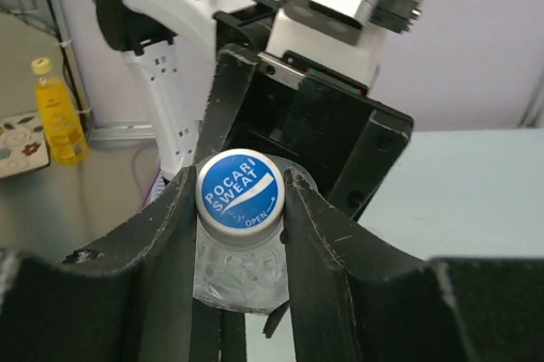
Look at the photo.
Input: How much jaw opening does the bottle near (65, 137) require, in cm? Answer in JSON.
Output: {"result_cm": 6.1}
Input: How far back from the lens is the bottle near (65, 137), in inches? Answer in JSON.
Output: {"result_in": 31.7}
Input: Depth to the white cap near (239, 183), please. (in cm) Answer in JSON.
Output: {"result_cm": 13.0}
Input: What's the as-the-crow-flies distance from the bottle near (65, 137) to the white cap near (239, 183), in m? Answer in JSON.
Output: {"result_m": 0.758}
